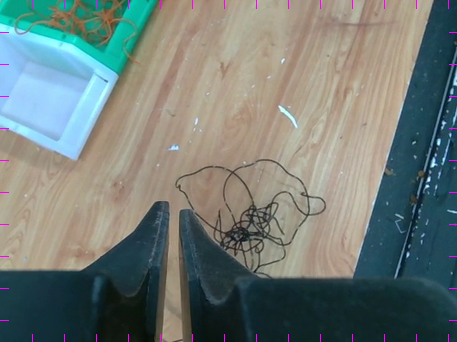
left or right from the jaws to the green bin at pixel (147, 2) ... left
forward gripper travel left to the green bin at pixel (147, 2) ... 15.3 inches
